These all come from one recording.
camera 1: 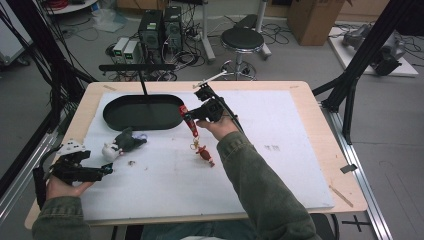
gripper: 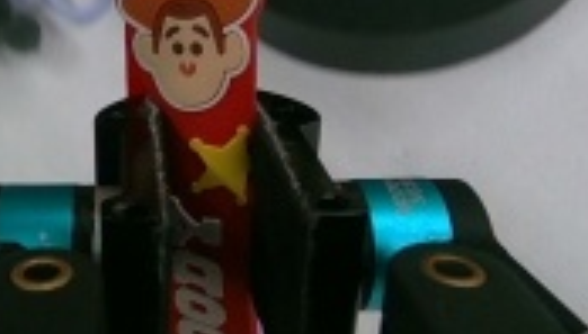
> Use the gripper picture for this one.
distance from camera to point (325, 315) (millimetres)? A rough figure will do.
The depth is 82 millimetres.
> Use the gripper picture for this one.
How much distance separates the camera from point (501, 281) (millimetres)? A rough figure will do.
About 73 millimetres.
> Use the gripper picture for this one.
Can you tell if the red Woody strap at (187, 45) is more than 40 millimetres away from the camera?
yes
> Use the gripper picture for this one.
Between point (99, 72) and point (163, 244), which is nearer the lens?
It looks like point (163, 244) is nearer.
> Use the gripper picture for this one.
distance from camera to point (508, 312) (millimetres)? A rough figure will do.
About 68 millimetres.
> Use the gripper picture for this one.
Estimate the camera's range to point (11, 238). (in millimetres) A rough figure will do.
I'd estimate 78 millimetres.
